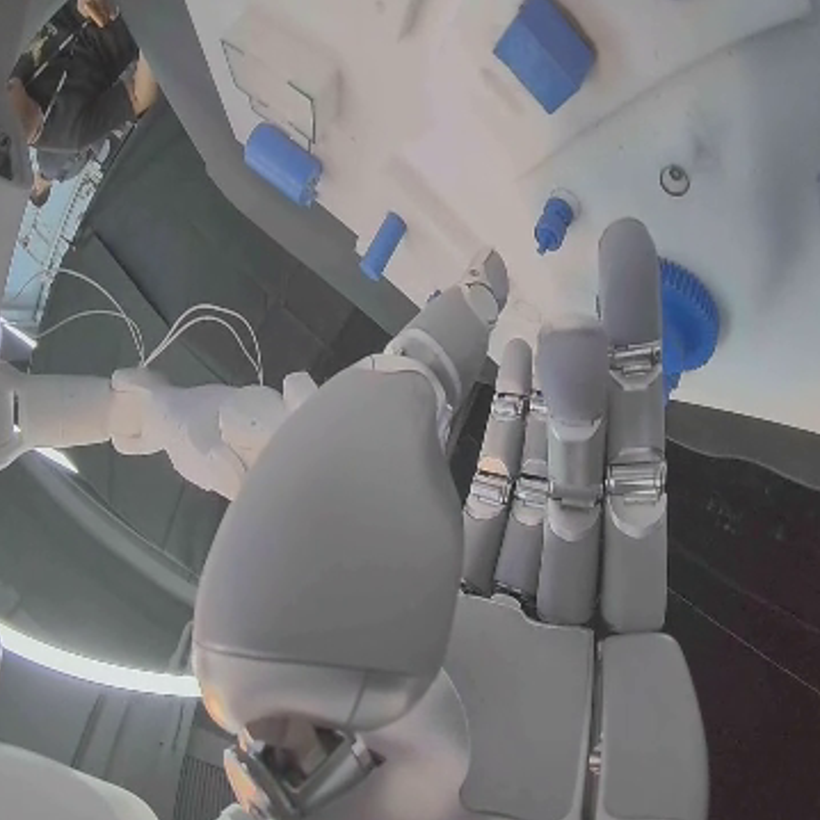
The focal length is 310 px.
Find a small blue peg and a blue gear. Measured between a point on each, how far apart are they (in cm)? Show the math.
Small blue peg: at (553, 218), depth ~ 11.1 cm
Blue gear: at (686, 320), depth ~ 9.8 cm
Gap across the image ~ 6.4 cm
Depth gap = 11.1 - 9.8 = 1.3 cm
Distance = sqrt(gap across the image**2 + depth gap**2) = sqrt(6.4**2 + 1.3**2) = 6.5 cm
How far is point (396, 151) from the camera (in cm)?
15.3
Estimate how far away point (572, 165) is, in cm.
9.6
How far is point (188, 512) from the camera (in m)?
1.15
